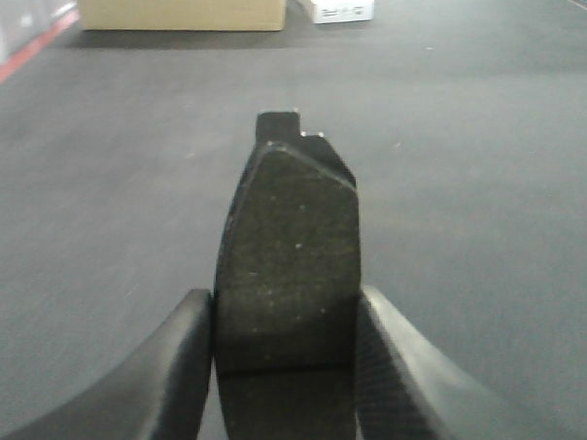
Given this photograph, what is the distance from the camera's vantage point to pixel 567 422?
334 mm

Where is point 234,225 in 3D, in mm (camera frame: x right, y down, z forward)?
(-15, 2, 125)

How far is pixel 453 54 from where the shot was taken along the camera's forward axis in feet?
2.975

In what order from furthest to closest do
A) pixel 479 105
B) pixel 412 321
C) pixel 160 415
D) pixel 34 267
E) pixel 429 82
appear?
pixel 429 82 → pixel 479 105 → pixel 34 267 → pixel 412 321 → pixel 160 415

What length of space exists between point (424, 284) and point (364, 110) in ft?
1.178

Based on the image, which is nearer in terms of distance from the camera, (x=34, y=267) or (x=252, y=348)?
(x=252, y=348)

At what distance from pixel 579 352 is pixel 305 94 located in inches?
20.84

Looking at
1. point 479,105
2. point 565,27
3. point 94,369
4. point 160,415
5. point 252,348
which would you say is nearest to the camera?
point 160,415

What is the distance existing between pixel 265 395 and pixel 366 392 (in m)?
0.034

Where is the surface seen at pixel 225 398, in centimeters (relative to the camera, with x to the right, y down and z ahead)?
(-1.8, 4.9, 13.2)

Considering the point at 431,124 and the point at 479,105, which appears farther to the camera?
the point at 479,105

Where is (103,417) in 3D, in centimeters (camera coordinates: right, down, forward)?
(-2.8, 2.9, 7.2)

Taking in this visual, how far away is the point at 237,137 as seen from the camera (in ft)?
2.140

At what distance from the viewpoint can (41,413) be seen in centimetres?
33.9

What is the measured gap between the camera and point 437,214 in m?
0.515

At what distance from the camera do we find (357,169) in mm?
584

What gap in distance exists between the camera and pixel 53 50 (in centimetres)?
94.2

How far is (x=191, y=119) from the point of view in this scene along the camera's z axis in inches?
27.31

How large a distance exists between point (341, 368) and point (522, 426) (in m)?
0.064

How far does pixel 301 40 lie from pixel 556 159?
1.882 feet

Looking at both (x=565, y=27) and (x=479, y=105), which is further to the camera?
(x=565, y=27)

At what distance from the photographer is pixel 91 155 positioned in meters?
0.613

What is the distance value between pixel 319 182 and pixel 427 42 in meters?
0.950
